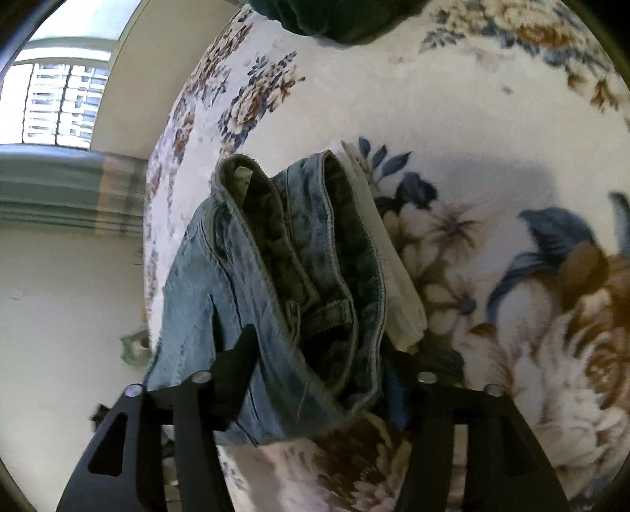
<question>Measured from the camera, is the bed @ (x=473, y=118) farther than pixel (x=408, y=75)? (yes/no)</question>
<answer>no</answer>
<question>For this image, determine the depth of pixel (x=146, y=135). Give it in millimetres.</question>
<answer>1237 mm</answer>
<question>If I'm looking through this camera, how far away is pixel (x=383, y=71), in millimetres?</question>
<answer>186 mm</answer>
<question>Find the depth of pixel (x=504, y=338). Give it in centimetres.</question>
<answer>11.8 cm</answer>
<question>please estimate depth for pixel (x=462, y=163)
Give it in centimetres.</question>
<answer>14.3 cm</answer>
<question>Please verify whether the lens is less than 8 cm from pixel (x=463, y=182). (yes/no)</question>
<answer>no</answer>
